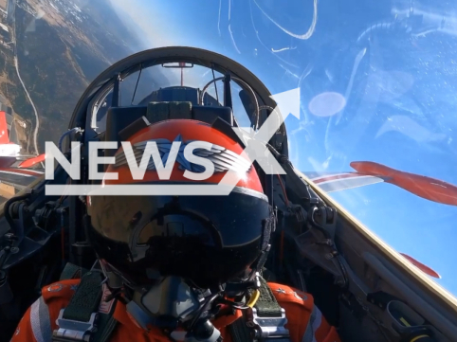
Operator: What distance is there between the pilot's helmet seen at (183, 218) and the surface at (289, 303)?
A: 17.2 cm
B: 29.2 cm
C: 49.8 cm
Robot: B: 29.2 cm
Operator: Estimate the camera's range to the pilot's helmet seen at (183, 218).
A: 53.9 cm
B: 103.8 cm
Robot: A: 53.9 cm
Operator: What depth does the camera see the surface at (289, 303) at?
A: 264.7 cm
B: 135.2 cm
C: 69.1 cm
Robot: C: 69.1 cm
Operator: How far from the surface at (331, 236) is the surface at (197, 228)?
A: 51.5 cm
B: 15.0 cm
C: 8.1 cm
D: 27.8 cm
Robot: A: 51.5 cm
